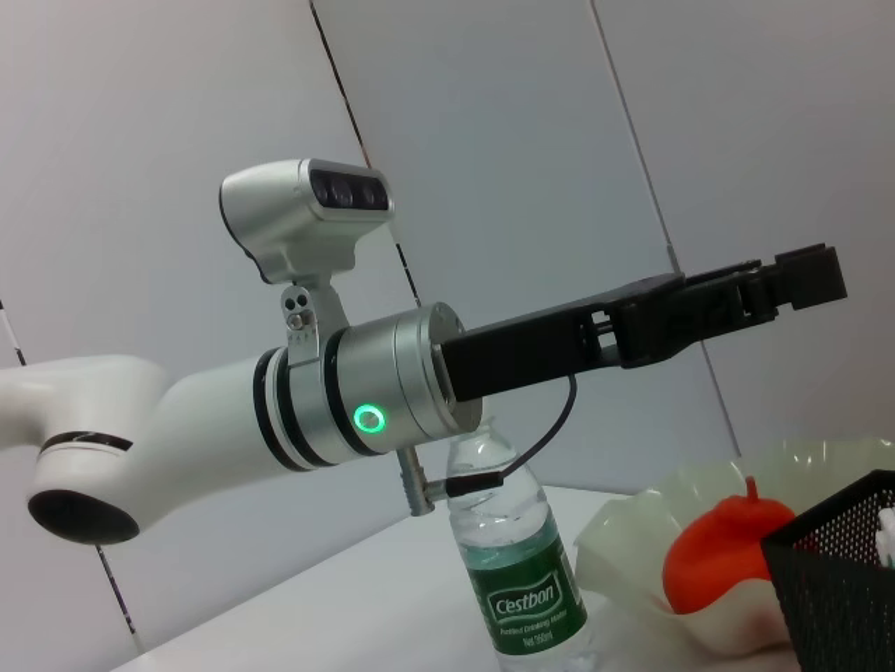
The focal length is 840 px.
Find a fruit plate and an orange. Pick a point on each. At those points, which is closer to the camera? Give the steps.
Fruit plate: pixel (657, 525), depth: about 58.7 cm
Orange: pixel (726, 545), depth: about 47.5 cm
Depths: 47.5 < 58.7
Closer: orange
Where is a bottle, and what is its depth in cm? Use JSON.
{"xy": [520, 573], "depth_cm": 48.2}
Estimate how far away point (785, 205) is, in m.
0.54
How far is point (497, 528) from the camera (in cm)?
48.5
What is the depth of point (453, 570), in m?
0.74
